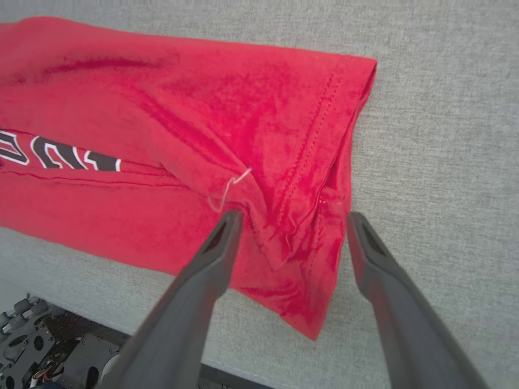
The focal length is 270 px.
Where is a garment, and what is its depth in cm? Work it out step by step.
Position in the image: (107, 123)
Edge pixels: (116, 260), (158, 36)
Span in pixels = √((158 - 116)² + (260 - 36)²) = 228 px
True span ≈ 13.8 cm
Distance from the camera = focal length · true span / span in pixels = 270 · 13.8 / 228 = 16.3 cm
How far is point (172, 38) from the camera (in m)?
0.146
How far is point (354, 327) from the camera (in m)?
0.137
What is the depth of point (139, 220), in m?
0.163
